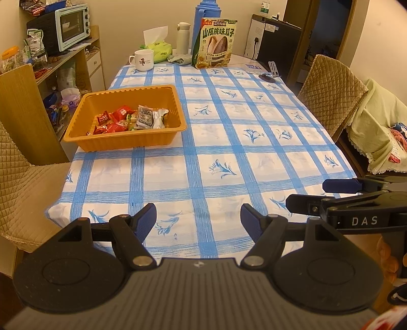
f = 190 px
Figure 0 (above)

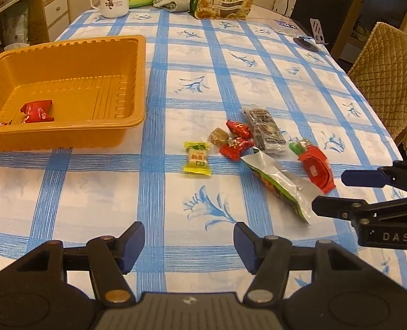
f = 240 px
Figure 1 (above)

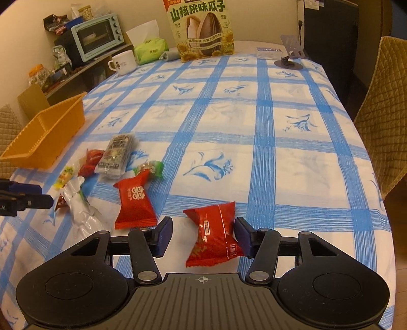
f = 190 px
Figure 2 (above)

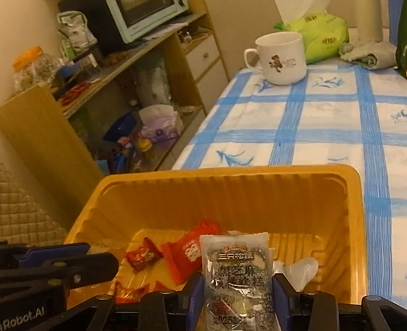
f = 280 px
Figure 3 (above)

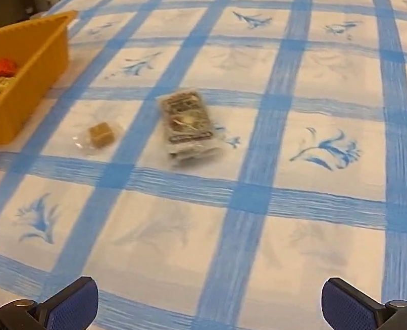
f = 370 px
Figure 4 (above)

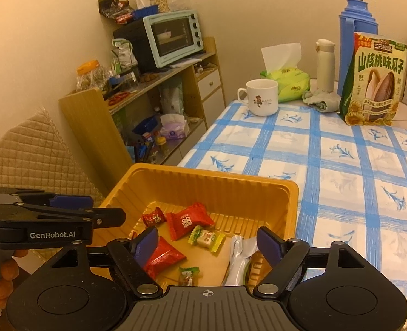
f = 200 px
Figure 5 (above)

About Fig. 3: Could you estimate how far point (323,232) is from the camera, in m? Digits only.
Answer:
0.240
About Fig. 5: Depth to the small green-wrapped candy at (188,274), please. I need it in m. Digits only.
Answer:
0.232
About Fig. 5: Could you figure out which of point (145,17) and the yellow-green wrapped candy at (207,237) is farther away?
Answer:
point (145,17)
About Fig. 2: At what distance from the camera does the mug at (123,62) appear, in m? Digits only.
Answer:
0.568
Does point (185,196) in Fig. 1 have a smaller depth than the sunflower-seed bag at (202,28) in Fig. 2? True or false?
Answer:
True
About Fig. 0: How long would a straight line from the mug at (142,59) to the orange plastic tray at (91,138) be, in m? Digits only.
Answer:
0.510
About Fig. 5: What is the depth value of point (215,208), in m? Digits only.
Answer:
0.313
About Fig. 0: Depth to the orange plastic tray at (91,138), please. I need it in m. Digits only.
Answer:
0.342
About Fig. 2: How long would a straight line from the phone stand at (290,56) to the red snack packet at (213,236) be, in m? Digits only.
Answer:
0.502
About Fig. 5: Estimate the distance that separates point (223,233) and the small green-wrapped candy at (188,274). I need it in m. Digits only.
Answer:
0.079
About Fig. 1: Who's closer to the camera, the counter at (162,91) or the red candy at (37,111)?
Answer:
red candy
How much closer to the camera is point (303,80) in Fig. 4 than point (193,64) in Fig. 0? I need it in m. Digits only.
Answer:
0.428
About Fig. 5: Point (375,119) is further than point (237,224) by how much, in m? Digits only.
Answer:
0.110
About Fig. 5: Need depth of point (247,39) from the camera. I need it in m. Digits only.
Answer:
1.071
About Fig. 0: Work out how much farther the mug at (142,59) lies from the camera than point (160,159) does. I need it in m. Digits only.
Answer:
0.277
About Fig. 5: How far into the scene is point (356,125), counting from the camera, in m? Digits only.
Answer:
0.426
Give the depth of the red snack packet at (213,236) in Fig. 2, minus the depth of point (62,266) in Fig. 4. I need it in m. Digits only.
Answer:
-0.147
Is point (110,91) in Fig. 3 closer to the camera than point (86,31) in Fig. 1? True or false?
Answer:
False
